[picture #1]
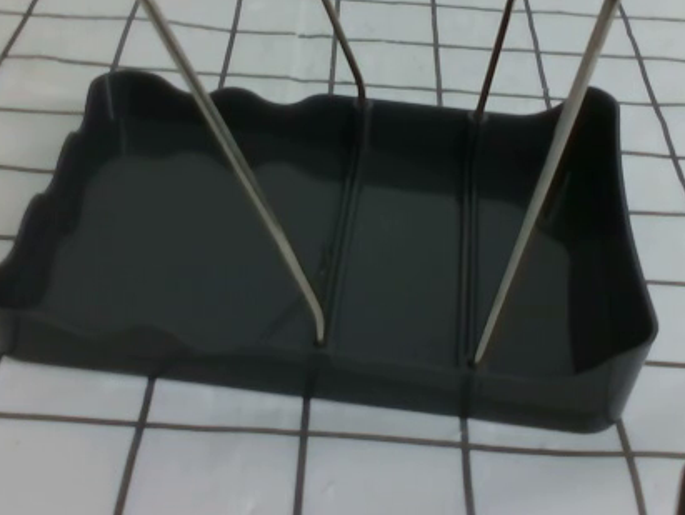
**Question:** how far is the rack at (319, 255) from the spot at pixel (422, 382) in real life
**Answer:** approximately 0.082 m

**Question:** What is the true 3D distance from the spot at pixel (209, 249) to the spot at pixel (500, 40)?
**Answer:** approximately 0.195 m

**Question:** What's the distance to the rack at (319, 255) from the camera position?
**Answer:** approximately 0.370 m

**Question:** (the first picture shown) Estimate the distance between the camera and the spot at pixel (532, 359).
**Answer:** approximately 0.338 m

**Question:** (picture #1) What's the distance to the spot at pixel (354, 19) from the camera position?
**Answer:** approximately 0.500 m

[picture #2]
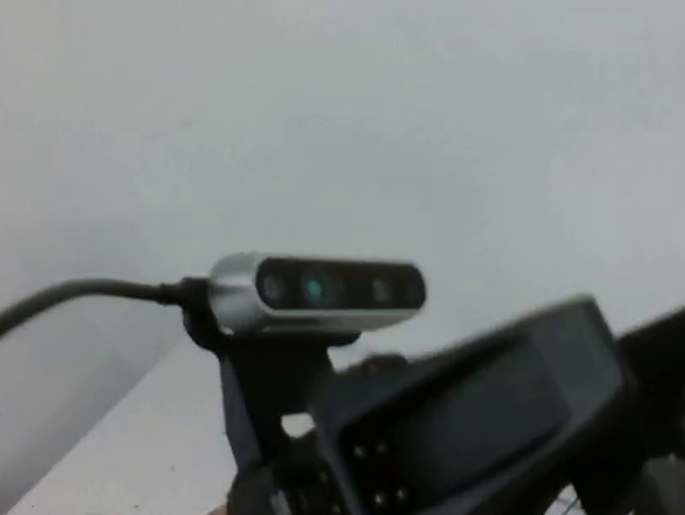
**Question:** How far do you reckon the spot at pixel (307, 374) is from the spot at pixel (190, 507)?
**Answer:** approximately 0.626 m

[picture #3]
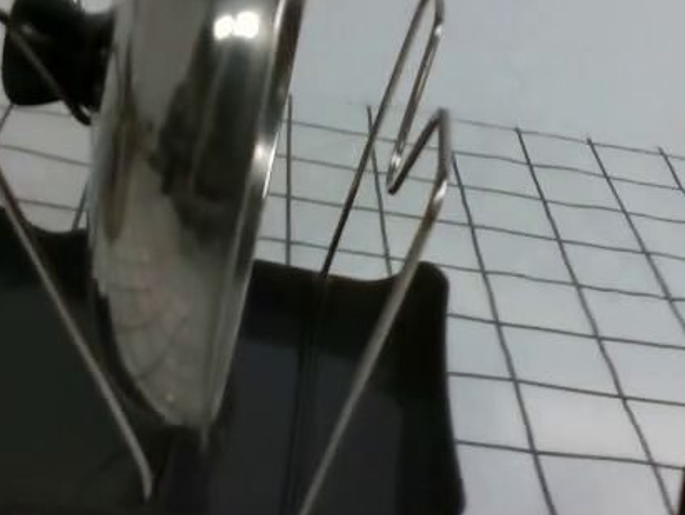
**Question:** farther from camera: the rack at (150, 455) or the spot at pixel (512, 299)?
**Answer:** the spot at pixel (512, 299)

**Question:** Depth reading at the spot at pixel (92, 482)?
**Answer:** approximately 0.345 m

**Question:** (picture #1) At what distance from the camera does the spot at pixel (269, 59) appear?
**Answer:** approximately 0.469 m

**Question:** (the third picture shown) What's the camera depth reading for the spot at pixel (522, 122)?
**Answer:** approximately 0.620 m

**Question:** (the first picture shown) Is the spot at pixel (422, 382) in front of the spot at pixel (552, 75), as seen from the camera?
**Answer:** yes

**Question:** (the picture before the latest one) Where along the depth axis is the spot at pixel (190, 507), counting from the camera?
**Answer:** approximately 0.897 m

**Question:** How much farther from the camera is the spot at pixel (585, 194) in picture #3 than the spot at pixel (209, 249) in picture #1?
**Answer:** 0.209 m

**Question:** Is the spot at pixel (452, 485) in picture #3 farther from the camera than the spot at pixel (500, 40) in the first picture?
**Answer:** no

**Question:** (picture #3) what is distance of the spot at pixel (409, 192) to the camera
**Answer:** approximately 0.540 m

